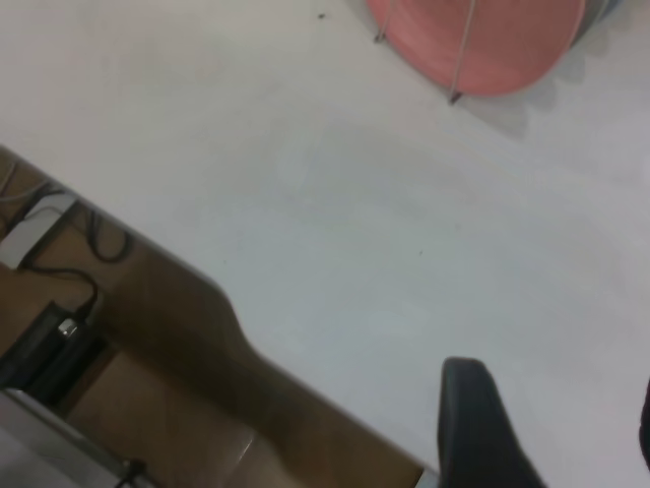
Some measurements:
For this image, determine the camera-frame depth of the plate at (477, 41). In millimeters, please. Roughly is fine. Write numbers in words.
Four hundred seventy-eight millimetres

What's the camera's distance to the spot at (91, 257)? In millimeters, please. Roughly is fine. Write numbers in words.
One thousand three hundred thirty-nine millimetres

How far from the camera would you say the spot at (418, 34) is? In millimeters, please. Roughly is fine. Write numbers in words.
Five hundred five millimetres

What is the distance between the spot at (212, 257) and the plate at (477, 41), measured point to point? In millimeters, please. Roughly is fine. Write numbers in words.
Two hundred sixty-one millimetres

